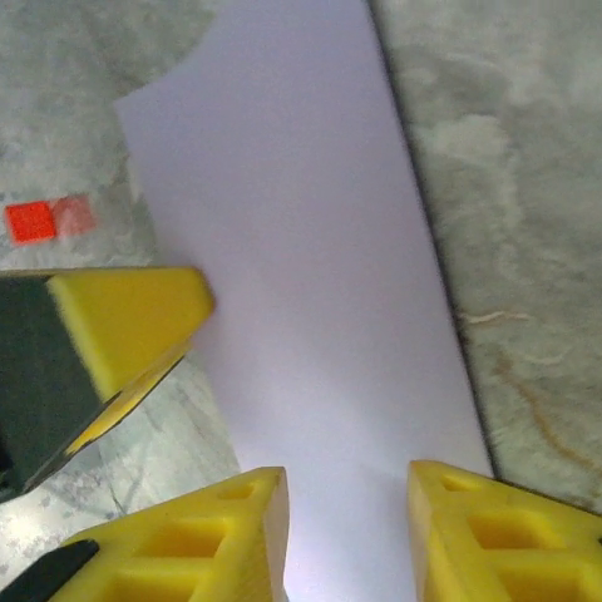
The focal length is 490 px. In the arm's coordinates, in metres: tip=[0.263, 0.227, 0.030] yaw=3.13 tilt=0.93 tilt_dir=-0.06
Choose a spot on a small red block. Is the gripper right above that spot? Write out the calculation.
Small red block: at (29, 221)
Where the gripper would land: (404, 455)
Offset right in the picture ≈ -0.404 m
Offset up in the picture ≈ -0.018 m, after correcting for the viewing angle (in raw pixels, the point is above the landing spot)
Picture right, in the arm's axes = (cos(yaw), sin(yaw)) = (cos(3.13), sin(3.13)) = (-1.000, 0.012)
Picture up, in the arm's axes = (-sin(yaw), cos(yaw)) = (-0.012, -1.000)
Move = offset right × picture right + offset up × picture up = -0.404 × (-1.000, 0.012) + (-0.018) × (-0.012, -1.000) = (0.404, 0.013) m
Target = tip + move = (0.263, 0.227) + (0.404, 0.013) = (0.667, 0.240) m
Length of the move = √(0.404² + 0.013²) = 0.404 m
Lined up (within 0.02 m)? 0.404 ≥ 0.02, so no
